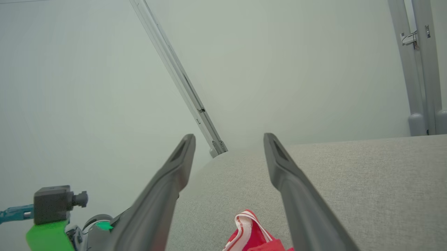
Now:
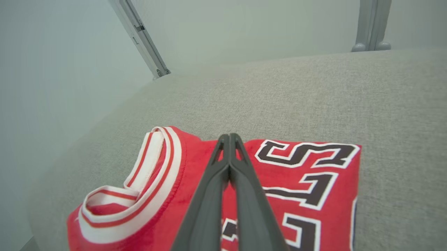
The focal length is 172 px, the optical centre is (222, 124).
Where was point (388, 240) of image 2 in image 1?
out of view
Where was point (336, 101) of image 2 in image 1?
[397, 206]
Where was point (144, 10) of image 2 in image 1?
[205, 98]
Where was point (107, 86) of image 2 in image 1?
hidden
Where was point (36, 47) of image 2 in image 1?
[130, 134]
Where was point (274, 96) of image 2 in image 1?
[333, 194]
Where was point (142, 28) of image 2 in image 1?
[203, 110]
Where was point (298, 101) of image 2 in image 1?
[358, 203]
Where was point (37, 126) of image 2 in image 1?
[120, 196]
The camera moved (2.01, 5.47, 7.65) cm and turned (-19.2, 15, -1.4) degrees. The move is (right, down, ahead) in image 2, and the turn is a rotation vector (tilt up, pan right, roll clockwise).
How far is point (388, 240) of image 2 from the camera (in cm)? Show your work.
Match in image 1: out of view, so can't triangulate
Estimated depth ~ 10.5 cm
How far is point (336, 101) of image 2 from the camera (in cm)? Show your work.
Match in image 1: (397, 206)
Lens distortion: too large to triangulate
Estimated depth ~ 20.5 cm
